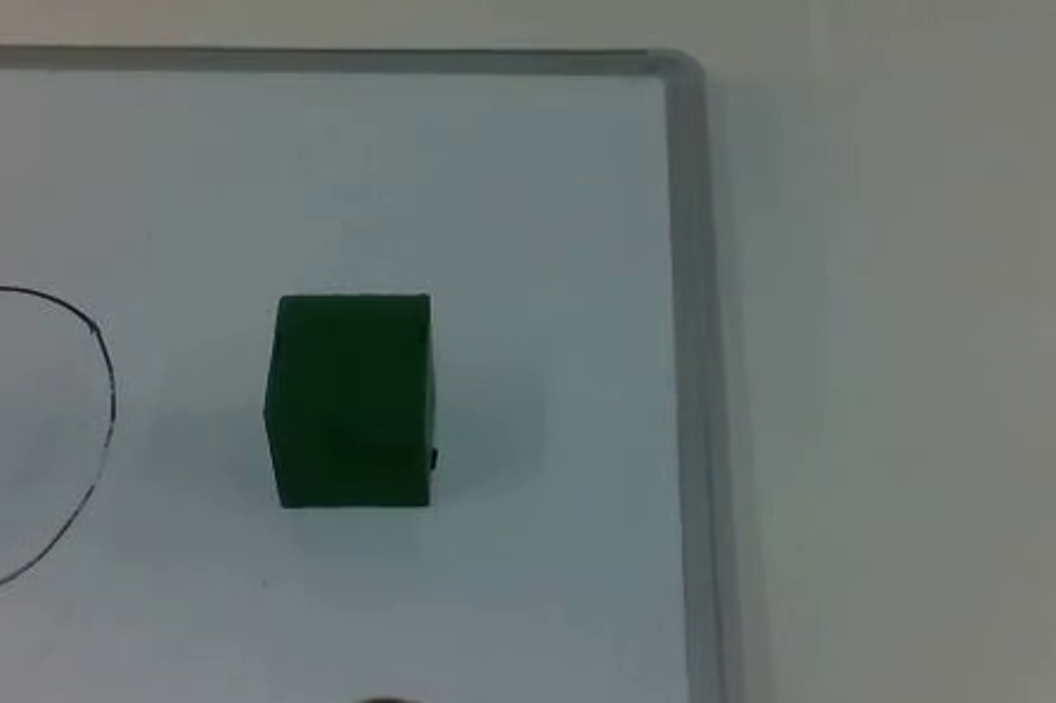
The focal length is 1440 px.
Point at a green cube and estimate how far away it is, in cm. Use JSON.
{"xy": [353, 401], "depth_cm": 43.8}
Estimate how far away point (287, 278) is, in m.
0.546
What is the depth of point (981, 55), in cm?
62.9
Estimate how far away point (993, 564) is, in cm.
45.6
